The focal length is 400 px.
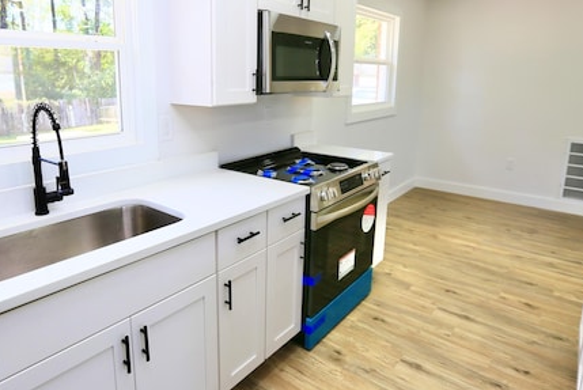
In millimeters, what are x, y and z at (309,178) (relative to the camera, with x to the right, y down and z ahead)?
(86, -93, 2131)

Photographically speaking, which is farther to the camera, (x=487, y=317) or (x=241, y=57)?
(x=487, y=317)

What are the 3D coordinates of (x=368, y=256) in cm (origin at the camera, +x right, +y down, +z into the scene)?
(49, 39, 269)

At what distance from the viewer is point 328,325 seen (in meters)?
2.37

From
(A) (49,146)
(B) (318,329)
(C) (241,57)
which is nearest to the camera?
(A) (49,146)

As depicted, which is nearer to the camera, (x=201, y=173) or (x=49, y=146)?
(x=49, y=146)

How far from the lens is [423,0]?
15.2 ft

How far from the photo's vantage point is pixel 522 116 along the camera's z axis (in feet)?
15.0

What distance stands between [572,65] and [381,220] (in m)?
2.96

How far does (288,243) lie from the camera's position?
1.96 meters

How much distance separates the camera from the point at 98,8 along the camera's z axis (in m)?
1.67

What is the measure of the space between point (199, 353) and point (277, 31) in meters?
1.55

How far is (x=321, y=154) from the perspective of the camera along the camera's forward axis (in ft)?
9.16

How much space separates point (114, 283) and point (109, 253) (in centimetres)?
9

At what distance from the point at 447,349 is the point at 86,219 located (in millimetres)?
1997

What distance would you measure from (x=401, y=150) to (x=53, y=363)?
14.5ft

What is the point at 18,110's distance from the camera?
149 cm

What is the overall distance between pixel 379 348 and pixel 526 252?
202 centimetres

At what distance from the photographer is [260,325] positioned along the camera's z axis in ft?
6.24

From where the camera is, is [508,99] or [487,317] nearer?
[487,317]

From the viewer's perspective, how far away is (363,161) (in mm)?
2597

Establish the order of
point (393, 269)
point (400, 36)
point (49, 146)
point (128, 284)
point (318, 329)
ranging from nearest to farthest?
point (128, 284)
point (49, 146)
point (318, 329)
point (393, 269)
point (400, 36)

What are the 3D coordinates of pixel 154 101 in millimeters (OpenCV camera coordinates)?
(-688, -469, 1888)
